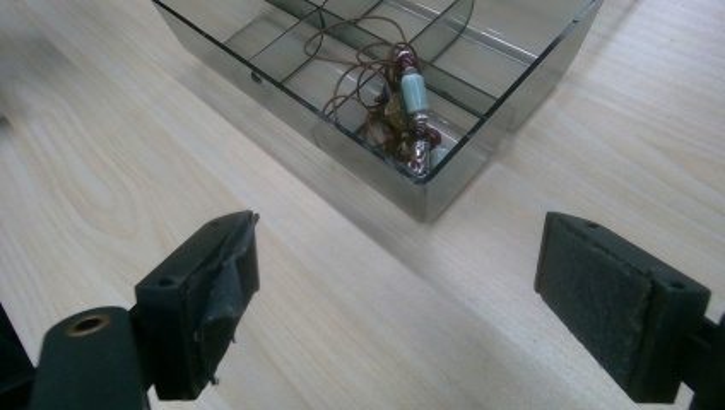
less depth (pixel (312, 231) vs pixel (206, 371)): pixel (206, 371)
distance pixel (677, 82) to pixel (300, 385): 223 millimetres
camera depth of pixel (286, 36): 194 millimetres
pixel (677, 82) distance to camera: 181 millimetres
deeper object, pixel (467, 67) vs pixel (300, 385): pixel (467, 67)
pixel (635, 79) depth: 184 millimetres
